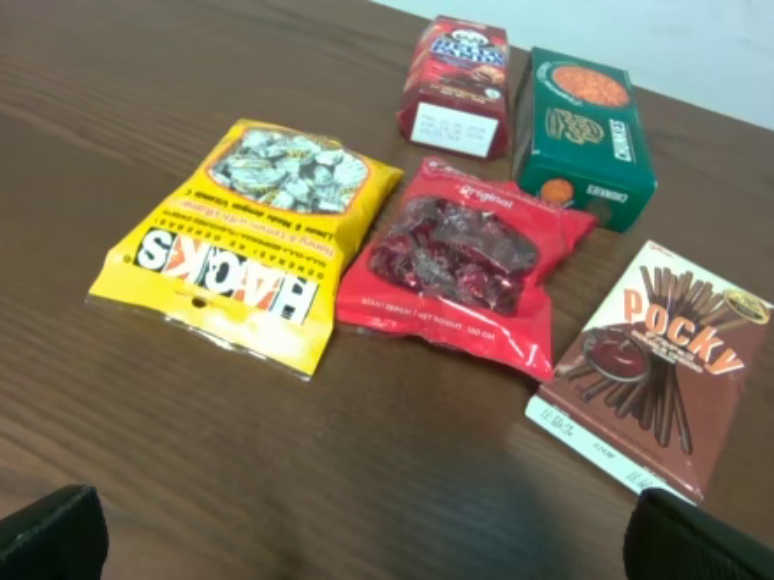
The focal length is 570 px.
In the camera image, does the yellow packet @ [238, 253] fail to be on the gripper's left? No.
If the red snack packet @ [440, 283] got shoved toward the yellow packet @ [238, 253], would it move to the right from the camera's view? No.
